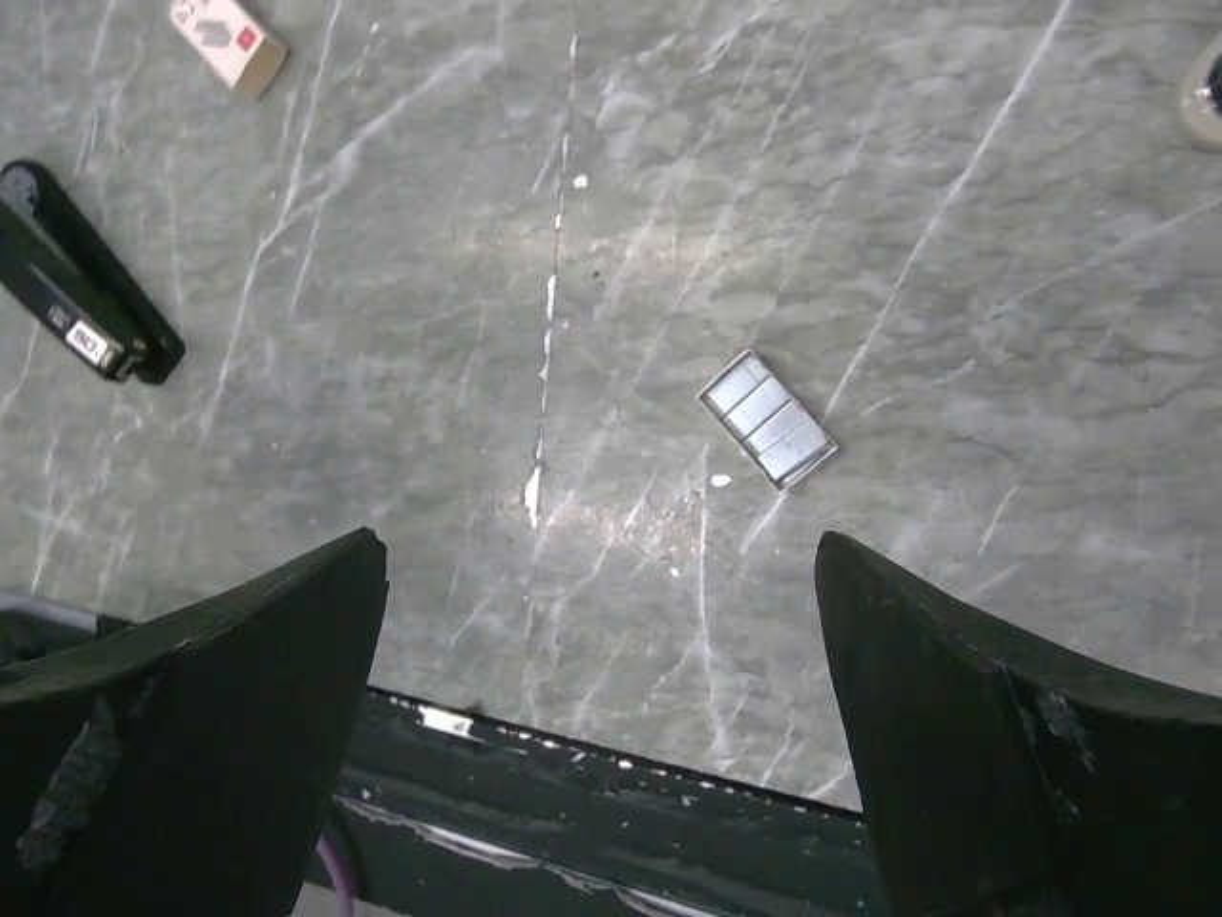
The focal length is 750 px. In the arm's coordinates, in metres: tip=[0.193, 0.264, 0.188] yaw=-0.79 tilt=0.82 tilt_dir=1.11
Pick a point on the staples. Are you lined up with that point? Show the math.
Staples: pixel (768, 423)
Where the gripper would land if lowered straight down: (753, 456)
Error right in the picture ≈ 0.006 m
Error up in the picture ≈ 0.013 m
Picture right, in the arm's axes = (cos(yaw), sin(yaw)) = (cos(-0.79), sin(-0.79)) = (0.704, -0.710)
Picture up, in the arm's axes = (-sin(yaw), cos(yaw)) = (0.710, 0.704)
Move = error right × picture right + error up × picture up = 0.006 × (0.704, -0.710) + 0.013 × (0.710, 0.704) = (0.013, 0.005) m
Target = tip + move = (0.193, 0.264) + (0.013, 0.005) = (0.206, 0.269) m
Length of the move = √(0.013² + 0.005²) = 0.014 m
Lined up (within 0.02 m)? 0.014 < 0.02, so yes
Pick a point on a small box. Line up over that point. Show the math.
Small box: pixel (226, 42)
Where the gripper would land if lowered straight down: (753, 456)
Error right in the picture ≈ -0.250 m
Error up in the picture ≈ 0.190 m
Picture right, in the arm's axes = (cos(yaw), sin(yaw)) = (cos(-0.79), sin(-0.79)) = (0.704, -0.710)
Picture up, in the arm's axes = (-sin(yaw), cos(yaw)) = (0.710, 0.704)
Move = error right × picture right + error up × picture up = -0.250 × (0.704, -0.710) + 0.190 × (0.710, 0.704) = (-0.041, 0.311) m
Target = tip + move = (0.193, 0.264) + (-0.041, 0.311) = (0.152, 0.575) m
Length of the move = √((-0.041)² + 0.311²) = 0.314 m
Lined up before the move (within 0.02 m)? 0.314 ≥ 0.02, so no
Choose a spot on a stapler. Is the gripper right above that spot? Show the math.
Stapler: pixel (86, 304)
Where the gripper would land if lowered straight down: (753, 456)
Error right in the picture ≈ -0.327 m
Error up in the picture ≈ 0.068 m
Picture right, in the arm's axes = (cos(yaw), sin(yaw)) = (cos(-0.79), sin(-0.79)) = (0.704, -0.710)
Picture up, in the arm's axes = (-sin(yaw), cos(yaw)) = (0.710, 0.704)
Move = error right × picture right + error up × picture up = -0.327 × (0.704, -0.710) + 0.068 × (0.710, 0.704) = (-0.182, 0.280) m
Target = tip + move = (0.193, 0.264) + (-0.182, 0.280) = (0.011, 0.544) m
Length of the move = √((-0.182)² + 0.280²) = 0.334 m
Lined up (within 0.02 m)? 0.334 ≥ 0.02, so no
